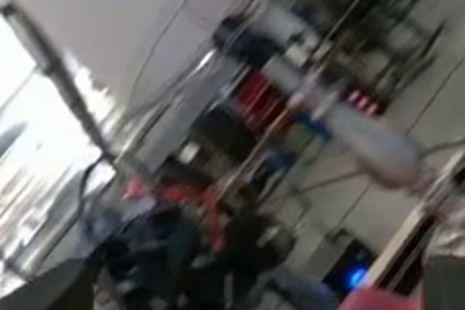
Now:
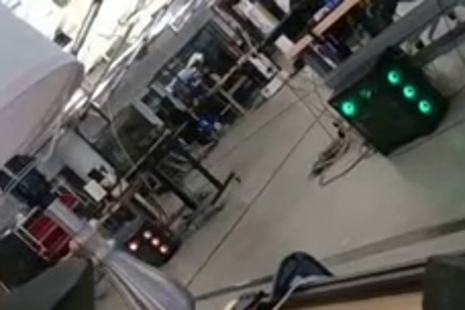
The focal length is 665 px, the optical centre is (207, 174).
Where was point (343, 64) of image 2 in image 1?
out of view
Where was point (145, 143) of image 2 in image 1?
[345, 1]
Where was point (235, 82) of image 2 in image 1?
out of view
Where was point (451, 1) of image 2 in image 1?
out of view
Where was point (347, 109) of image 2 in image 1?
out of view
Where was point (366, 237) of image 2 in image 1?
out of view
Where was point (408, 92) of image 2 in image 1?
out of view
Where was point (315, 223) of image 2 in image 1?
out of view
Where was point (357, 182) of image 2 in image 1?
out of view
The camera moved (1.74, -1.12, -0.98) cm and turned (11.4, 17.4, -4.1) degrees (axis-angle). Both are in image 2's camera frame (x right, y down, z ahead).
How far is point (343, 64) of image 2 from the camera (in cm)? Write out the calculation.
In image 1: out of view, so can't triangulate
Depth ~ 347.8 cm
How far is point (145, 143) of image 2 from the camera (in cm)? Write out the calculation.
In image 1: (345, 1)
Lens distortion: small
With the camera's turn undone = (345, 1) rotated by (-11.4, -17.4, 4.1) degrees = (146, 142)
Parallax in x = 146 - 145 = 1 px, too small to triangulate
Depth ~ 508.3 cm
